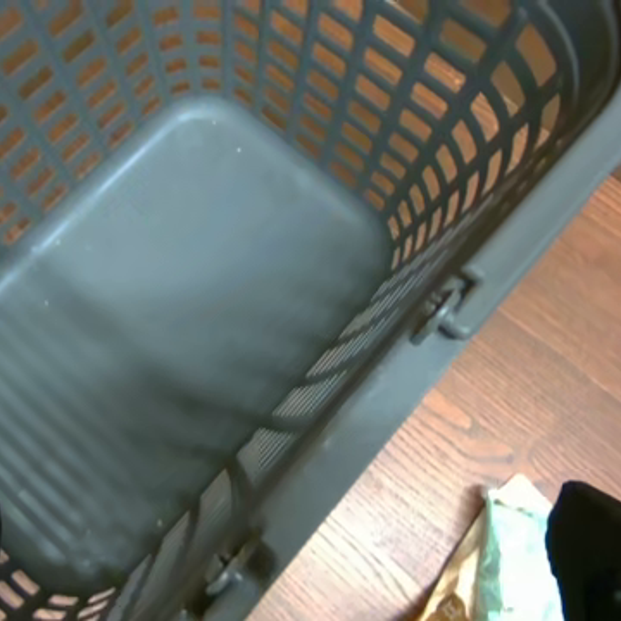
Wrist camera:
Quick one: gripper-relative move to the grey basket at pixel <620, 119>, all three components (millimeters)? 107 right, 51 up, 102 forward
